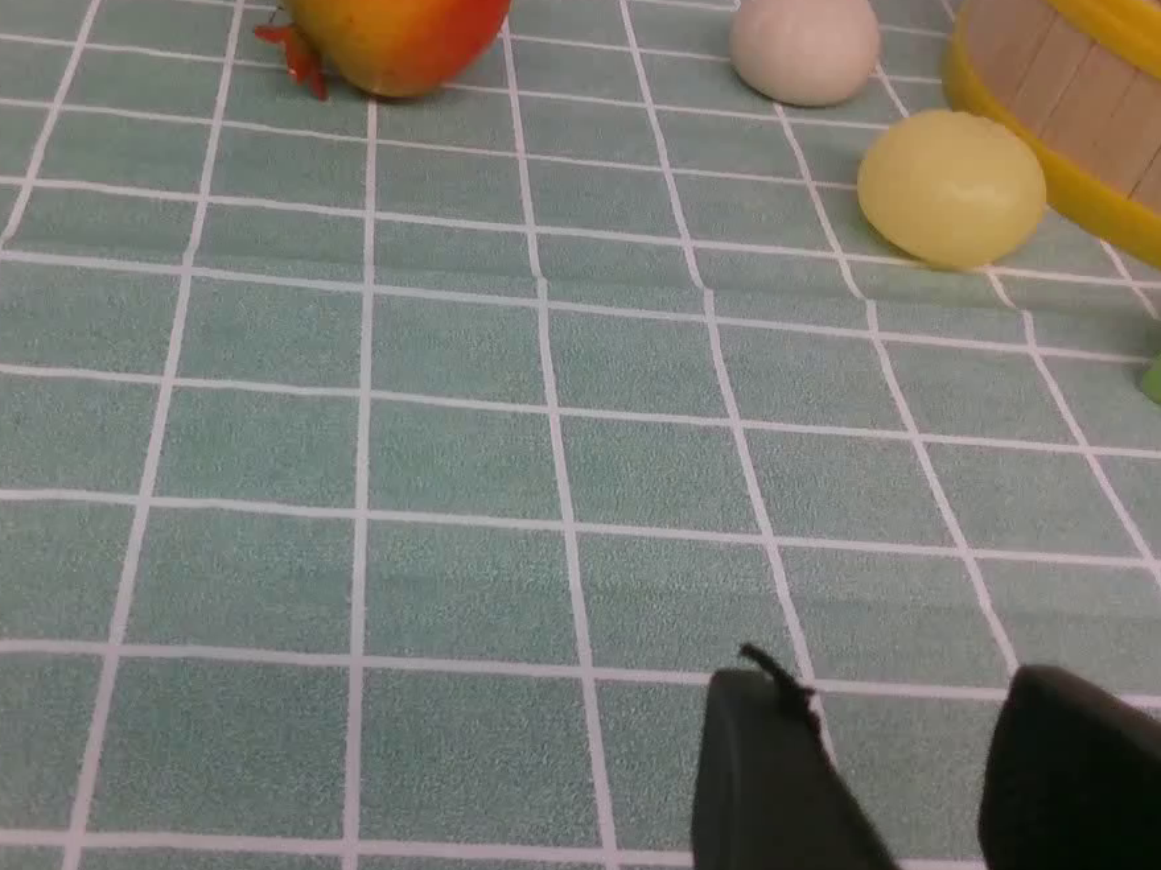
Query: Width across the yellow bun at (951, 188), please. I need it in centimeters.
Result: About 5.3 cm, judging by the image.
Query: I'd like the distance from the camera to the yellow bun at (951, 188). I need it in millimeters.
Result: Roughly 344 mm from the viewpoint.
